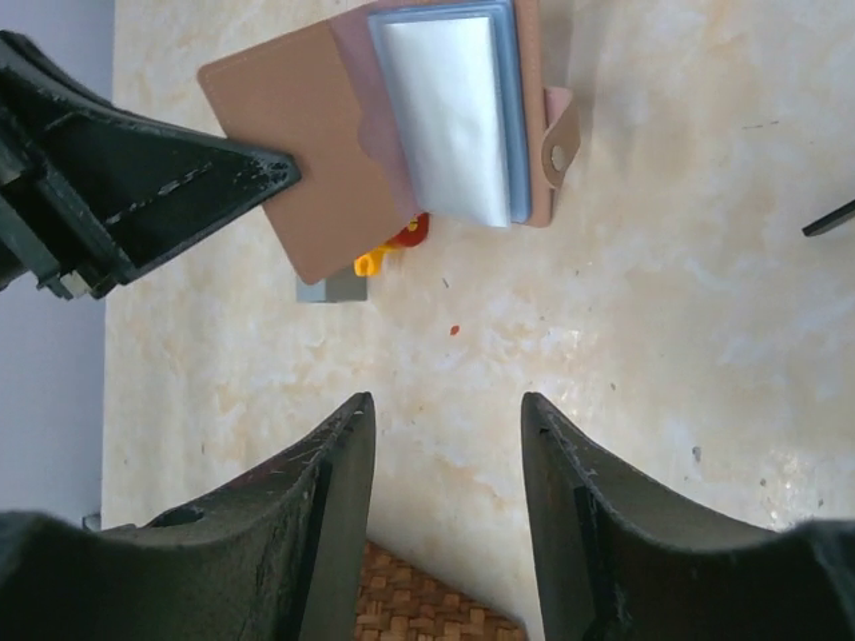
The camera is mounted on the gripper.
How far does the hand have to reach forward to get level with the brown card holder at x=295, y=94?
a. 6 inches
b. 21 inches
c. 11 inches
Answer:
a
left or right of the jaws: the brown card holder
a. right
b. left
Answer:
b
